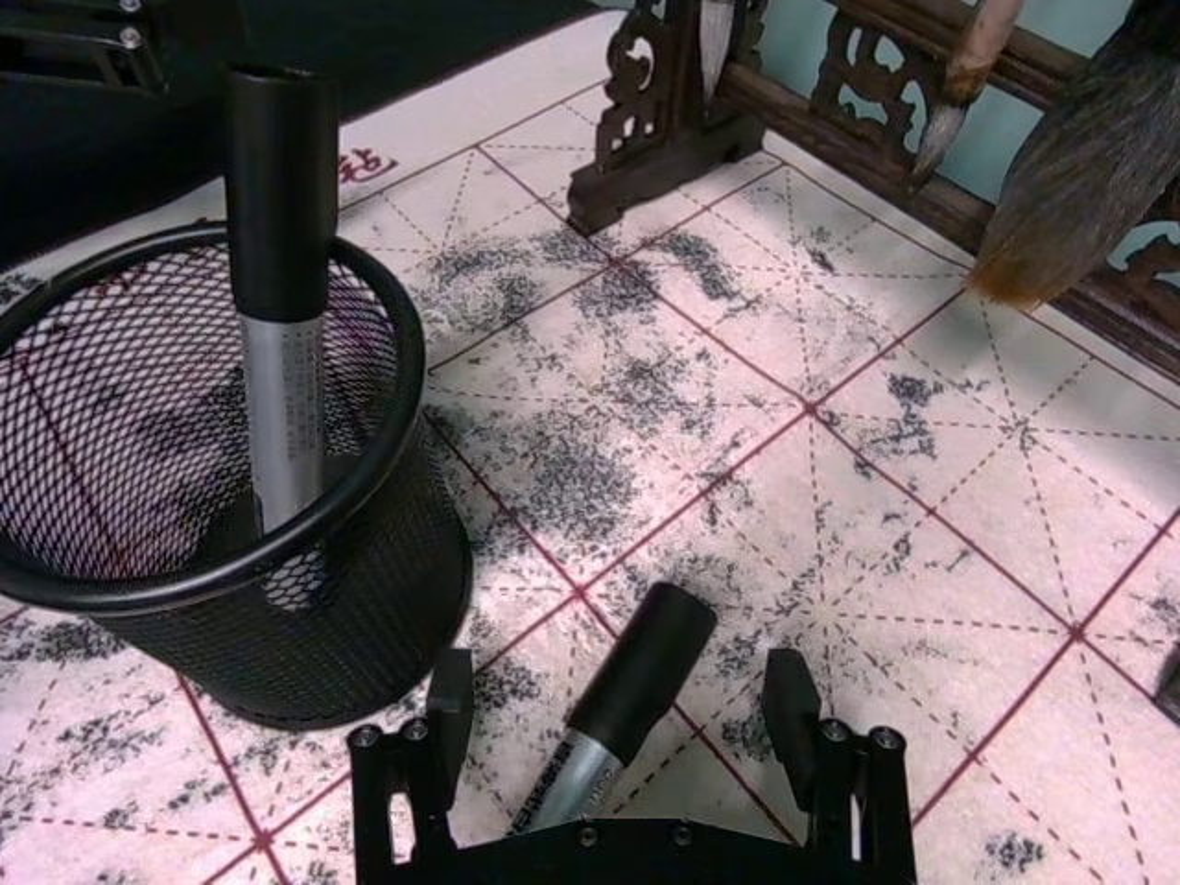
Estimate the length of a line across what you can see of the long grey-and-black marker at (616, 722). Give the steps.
True span ≈ 1.8 cm
Edges: (579, 699), (643, 740)
Span in the image = sqrt((643 - 579)^2 + (740 - 699)^2) = 76 px
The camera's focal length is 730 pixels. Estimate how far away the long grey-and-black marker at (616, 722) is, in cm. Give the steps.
Distance from the camera = focal length * true span / span in the image = 730 * 1.8 / 76 = 17.3 cm
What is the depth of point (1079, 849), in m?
0.172
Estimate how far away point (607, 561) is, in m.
0.214
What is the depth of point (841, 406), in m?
0.245
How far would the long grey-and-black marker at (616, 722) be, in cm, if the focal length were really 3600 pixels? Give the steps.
Distance from the camera = focal length * true span / span in the image = 3600 * 1.8 / 76 = 85.3 cm
